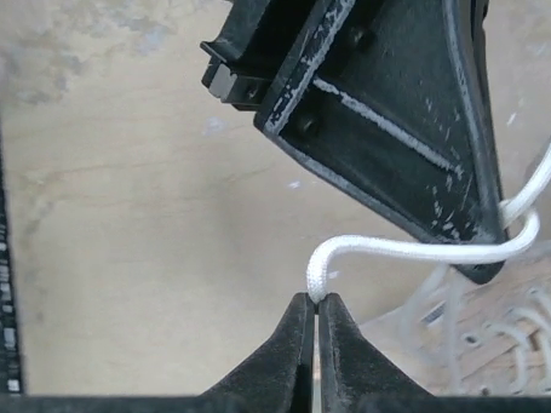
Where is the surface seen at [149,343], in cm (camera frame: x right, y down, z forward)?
(-8.4, 9.3, 35.7)

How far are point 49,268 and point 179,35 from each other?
0.212 m

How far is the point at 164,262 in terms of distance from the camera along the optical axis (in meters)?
0.377

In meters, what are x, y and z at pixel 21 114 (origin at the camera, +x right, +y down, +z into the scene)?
(-0.213, -0.077, 0.470)

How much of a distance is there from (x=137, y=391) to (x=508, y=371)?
23.5cm

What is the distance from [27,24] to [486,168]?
48.6 centimetres

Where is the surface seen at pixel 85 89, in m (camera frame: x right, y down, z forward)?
(-0.157, -0.097, 0.460)

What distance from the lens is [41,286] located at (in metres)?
0.399

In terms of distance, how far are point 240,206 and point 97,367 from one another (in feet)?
0.482

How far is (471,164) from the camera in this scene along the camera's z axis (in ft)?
0.484

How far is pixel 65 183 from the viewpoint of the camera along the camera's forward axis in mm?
429

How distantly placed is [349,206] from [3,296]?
265mm

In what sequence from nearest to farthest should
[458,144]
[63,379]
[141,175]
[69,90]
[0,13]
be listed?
[458,144] → [63,379] → [141,175] → [69,90] → [0,13]

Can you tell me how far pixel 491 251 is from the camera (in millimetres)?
148

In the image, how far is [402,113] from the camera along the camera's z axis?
0.508 feet

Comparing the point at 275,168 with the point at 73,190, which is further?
the point at 73,190

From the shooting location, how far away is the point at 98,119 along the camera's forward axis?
17.44 inches

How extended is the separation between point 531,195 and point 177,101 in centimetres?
32.5

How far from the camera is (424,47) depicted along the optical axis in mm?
148

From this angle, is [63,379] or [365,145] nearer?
[365,145]

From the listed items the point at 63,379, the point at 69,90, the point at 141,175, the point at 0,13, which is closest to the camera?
the point at 63,379

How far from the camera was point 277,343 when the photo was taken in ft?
0.337
